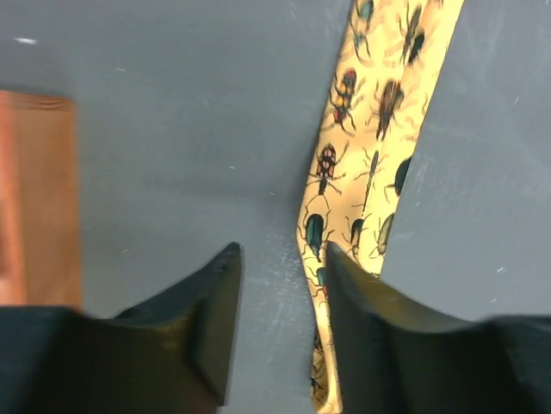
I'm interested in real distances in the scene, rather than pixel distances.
the spot at pixel (108,210) to the spot at pixel (229,272) straight line	0.123 m
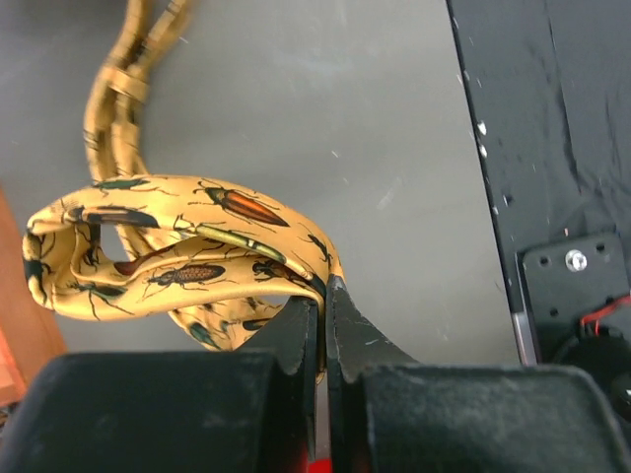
the spot at pixel (496,126) to the spot at pixel (507,390) straight line	0.285 m
